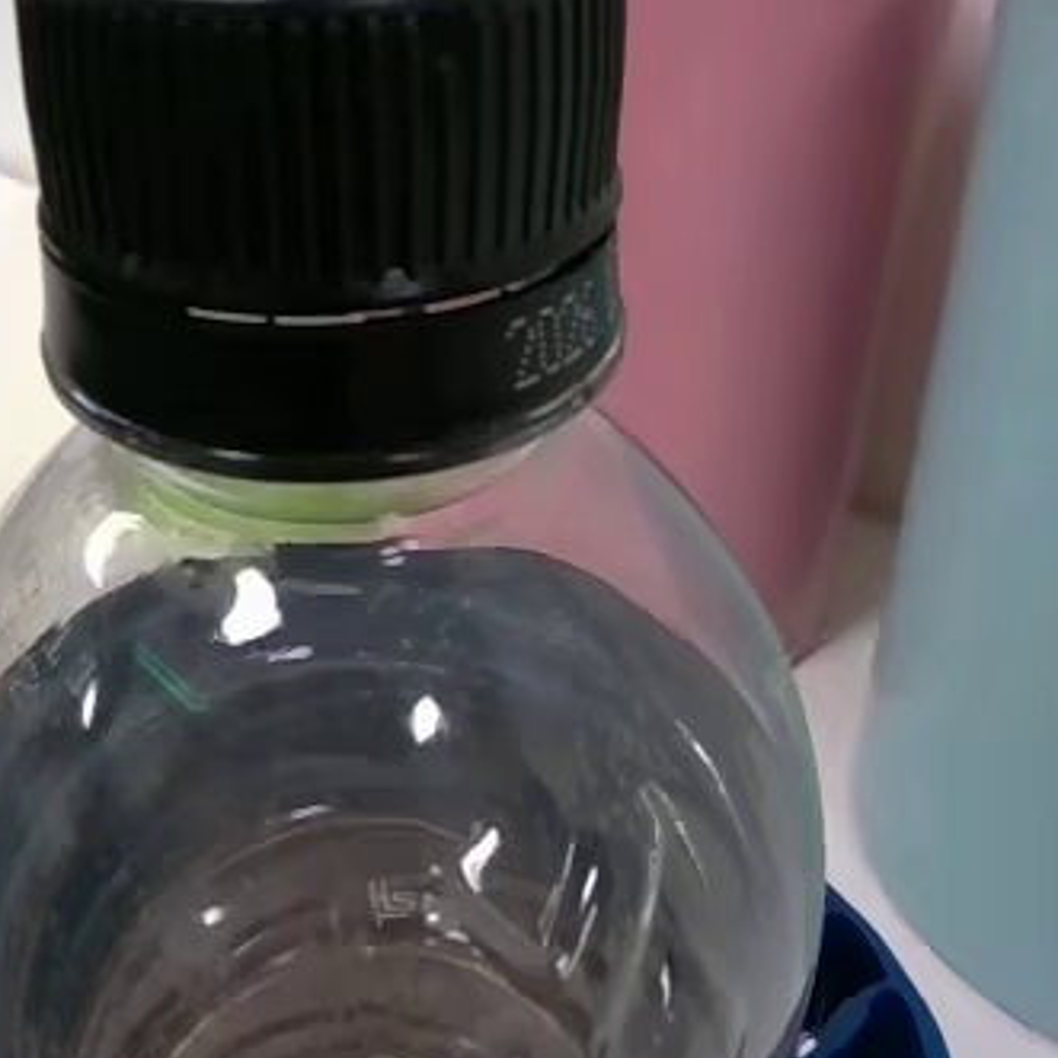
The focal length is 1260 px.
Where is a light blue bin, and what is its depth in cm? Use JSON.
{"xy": [998, 749], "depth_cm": 26.2}
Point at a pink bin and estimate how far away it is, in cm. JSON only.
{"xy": [781, 55], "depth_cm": 27.1}
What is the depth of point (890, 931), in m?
0.298
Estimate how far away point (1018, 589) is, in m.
0.248
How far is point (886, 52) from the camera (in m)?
0.278
